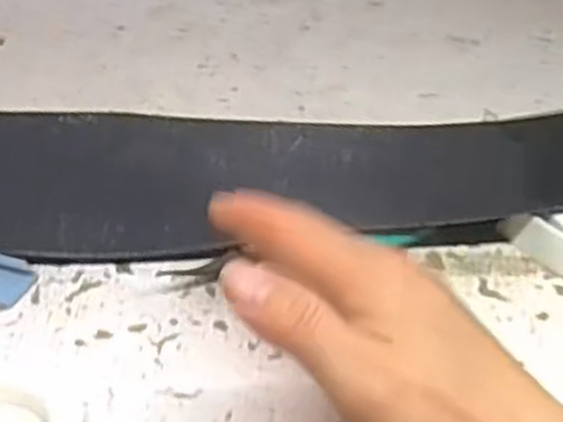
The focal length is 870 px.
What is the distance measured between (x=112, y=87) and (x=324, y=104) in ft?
0.464

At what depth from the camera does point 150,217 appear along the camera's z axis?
41.6 centimetres

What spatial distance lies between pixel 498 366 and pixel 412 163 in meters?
0.217

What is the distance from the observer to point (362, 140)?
1.664 ft

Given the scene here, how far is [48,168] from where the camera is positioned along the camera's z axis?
1.486 feet

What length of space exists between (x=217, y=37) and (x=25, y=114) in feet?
0.656

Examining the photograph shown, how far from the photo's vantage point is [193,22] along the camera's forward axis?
0.685 metres

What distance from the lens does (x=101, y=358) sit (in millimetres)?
337

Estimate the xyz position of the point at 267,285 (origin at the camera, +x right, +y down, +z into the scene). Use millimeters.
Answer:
(-5, 23, 266)

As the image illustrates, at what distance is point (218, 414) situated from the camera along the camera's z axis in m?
0.317

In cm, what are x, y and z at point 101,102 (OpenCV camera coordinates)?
(-11.7, -7.0, 54.4)

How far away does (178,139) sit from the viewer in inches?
19.52

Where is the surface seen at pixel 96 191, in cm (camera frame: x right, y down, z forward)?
(-9.6, -1.0, 43.6)

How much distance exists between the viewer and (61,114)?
1.700 ft

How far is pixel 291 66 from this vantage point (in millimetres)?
622
